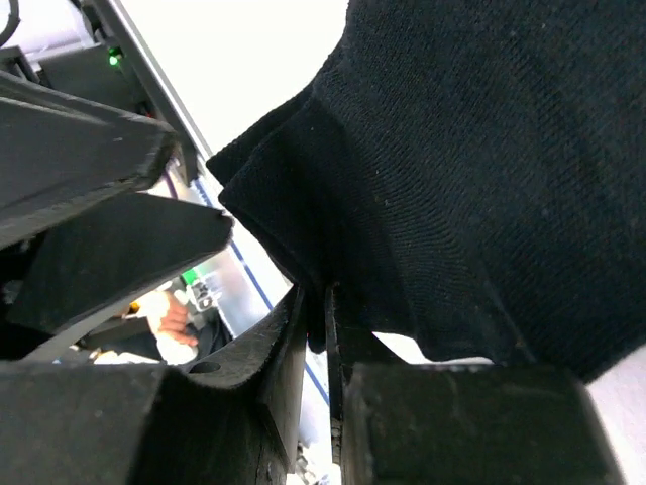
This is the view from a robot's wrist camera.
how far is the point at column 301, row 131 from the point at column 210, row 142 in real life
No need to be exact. Just about 16 cm.
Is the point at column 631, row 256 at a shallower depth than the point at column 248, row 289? Yep.
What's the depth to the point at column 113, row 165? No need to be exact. 8 cm, roughly.
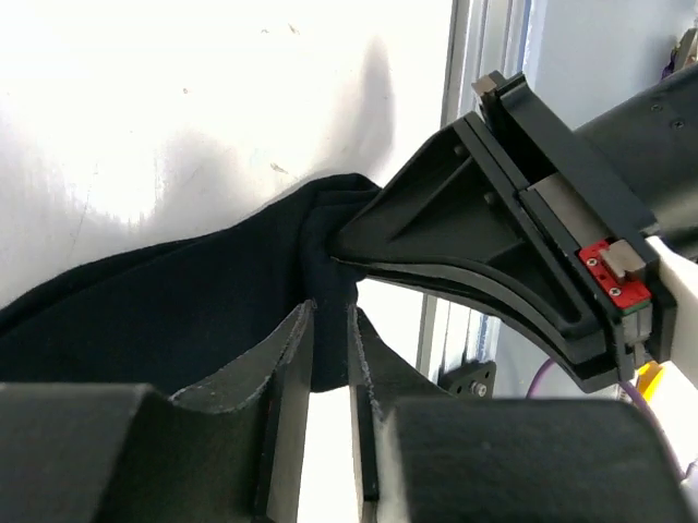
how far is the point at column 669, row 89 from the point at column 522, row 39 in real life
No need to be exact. Just about 20 cm.
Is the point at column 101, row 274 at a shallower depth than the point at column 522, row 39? Yep.
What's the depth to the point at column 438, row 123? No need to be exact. 26 cm, roughly.
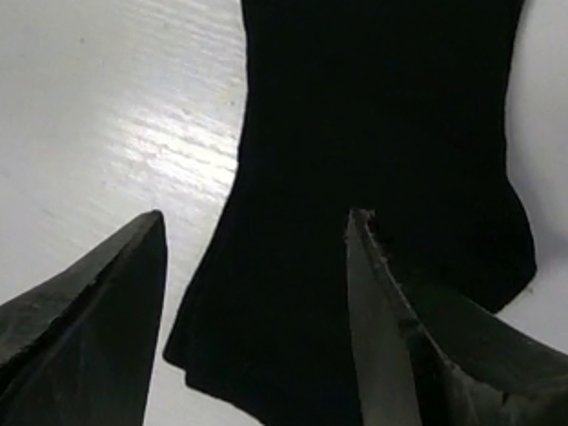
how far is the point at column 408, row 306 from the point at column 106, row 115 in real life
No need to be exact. Just about 19 cm.
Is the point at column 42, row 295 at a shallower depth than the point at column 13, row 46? Yep.
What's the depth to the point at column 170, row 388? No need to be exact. 28 cm, roughly.
